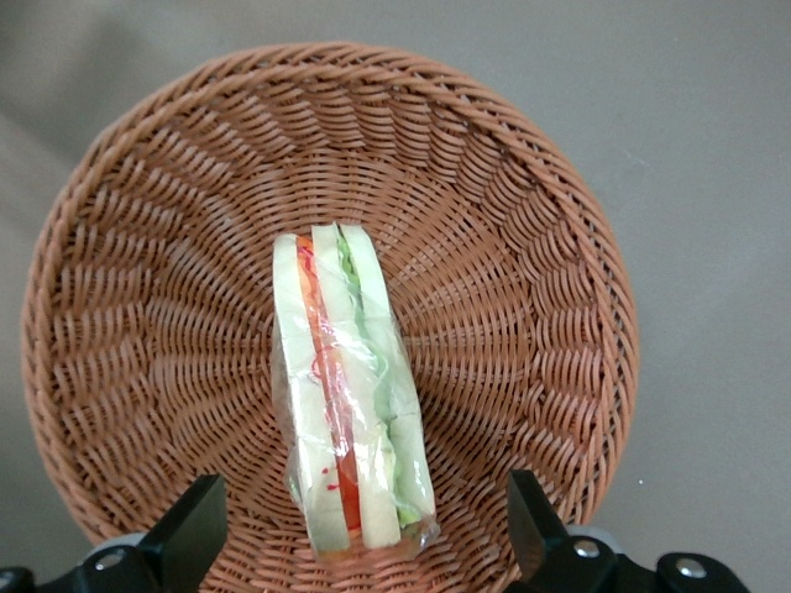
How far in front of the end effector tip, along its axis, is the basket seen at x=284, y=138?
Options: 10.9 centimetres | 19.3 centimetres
10.9 centimetres
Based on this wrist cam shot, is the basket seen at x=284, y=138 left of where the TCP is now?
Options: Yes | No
Yes
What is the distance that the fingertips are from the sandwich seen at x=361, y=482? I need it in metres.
0.009 metres
